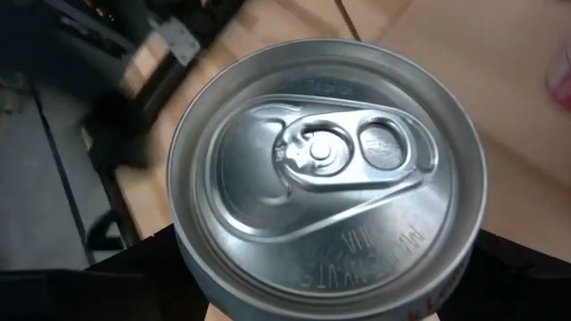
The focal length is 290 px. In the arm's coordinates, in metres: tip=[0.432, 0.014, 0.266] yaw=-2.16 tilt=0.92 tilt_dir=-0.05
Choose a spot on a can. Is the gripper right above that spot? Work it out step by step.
Can: at (326, 170)
Spot straight below the gripper: (314, 214)
Error right in the image ≈ 0.027 m
Error up in the image ≈ -0.002 m
Image right, in the arm's axes = (cos(yaw), sin(yaw)) = (cos(-2.16), sin(-2.16)) = (-0.556, -0.831)
Image up, in the arm's axes = (-sin(yaw), cos(yaw)) = (0.831, -0.556)
Move = error right × image right + error up × image up = 0.027 × (-0.556, -0.831) + (-0.002) × (0.831, -0.556) = (-0.017, -0.021) m
Target = tip + move = (0.432, 0.014) + (-0.017, -0.021) = (0.415, -0.007) m
Distance to move = √((-0.017)² + (-0.021)²) = 0.027 m
Lined up (within 0.02 m)? 0.027 ≥ 0.02, so no
